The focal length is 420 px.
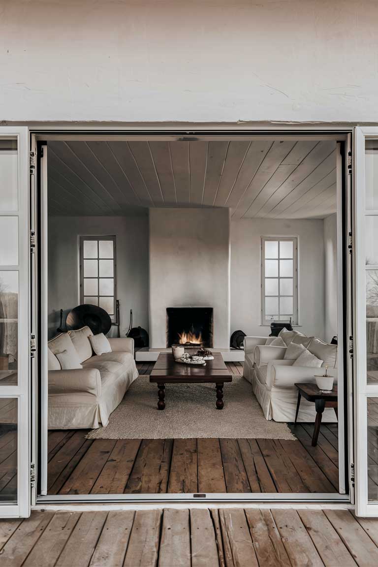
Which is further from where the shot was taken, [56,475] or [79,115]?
[56,475]

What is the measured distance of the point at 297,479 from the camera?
2912 millimetres

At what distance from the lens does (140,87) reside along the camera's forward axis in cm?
250

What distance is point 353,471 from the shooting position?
8.21 ft

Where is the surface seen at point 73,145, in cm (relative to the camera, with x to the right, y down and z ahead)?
(-117, -139, 422)

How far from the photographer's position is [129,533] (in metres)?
2.25

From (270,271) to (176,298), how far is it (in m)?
2.13

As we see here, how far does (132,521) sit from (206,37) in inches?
113

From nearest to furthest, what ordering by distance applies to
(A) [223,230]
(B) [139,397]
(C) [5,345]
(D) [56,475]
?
(C) [5,345] → (D) [56,475] → (B) [139,397] → (A) [223,230]

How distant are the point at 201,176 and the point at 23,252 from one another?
342cm

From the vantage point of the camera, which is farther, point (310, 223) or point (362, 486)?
point (310, 223)

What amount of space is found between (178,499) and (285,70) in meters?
2.68

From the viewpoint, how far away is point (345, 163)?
261 centimetres

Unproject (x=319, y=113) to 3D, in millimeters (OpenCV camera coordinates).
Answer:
(786, -1027, 2516)

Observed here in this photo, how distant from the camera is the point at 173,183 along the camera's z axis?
19.1ft

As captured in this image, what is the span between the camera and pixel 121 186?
5.95m

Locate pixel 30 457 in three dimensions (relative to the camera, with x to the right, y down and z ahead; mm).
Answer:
(-938, 1028, 2463)

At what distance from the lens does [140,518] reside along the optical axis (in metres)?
2.41

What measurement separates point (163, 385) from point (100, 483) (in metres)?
1.77

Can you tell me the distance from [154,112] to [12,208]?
1.03 m

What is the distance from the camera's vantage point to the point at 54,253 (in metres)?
8.23

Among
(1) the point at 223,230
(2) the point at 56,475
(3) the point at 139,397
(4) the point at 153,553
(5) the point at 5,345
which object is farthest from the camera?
(1) the point at 223,230

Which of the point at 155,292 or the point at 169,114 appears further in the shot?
the point at 155,292
